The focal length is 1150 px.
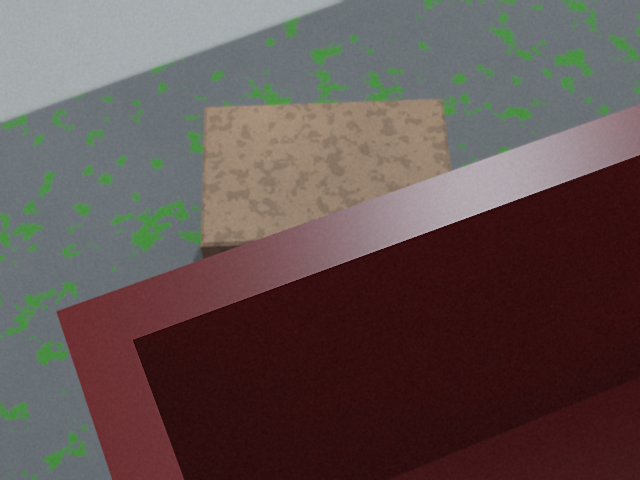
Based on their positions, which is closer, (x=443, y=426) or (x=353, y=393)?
(x=353, y=393)

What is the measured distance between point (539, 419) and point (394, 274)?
116mm

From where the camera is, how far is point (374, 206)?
0.21 meters

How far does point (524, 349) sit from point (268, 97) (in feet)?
0.48

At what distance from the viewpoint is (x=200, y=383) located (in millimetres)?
214

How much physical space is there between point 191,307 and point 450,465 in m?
0.13

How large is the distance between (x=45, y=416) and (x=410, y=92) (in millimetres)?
155

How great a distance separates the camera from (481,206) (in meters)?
0.20

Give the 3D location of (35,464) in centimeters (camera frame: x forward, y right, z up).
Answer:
(30.7, -7.6, -6.0)

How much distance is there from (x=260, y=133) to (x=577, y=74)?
0.12m

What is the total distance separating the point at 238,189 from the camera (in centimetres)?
30.0

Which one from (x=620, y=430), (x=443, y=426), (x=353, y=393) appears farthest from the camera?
(x=620, y=430)

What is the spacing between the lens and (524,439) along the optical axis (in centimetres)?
30.6

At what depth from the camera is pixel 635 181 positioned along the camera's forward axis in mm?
219

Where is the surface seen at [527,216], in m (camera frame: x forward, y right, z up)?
(0.213, 0.038, 0.004)

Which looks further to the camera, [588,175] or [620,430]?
[620,430]

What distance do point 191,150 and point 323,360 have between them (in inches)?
5.96

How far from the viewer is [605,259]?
0.795ft

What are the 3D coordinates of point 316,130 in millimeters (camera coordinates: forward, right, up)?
(311, -1, 30)

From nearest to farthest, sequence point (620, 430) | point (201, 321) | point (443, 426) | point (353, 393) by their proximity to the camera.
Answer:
point (201, 321) → point (353, 393) → point (443, 426) → point (620, 430)

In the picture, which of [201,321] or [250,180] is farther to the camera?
[250,180]

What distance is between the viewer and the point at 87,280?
338 millimetres

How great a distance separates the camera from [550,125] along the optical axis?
366mm
